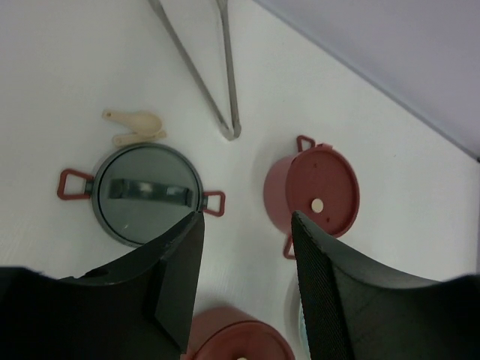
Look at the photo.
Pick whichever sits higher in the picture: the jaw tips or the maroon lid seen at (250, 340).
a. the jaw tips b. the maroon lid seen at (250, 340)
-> a
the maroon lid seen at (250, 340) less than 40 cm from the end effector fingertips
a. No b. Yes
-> b
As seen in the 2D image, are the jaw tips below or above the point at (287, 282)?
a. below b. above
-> b
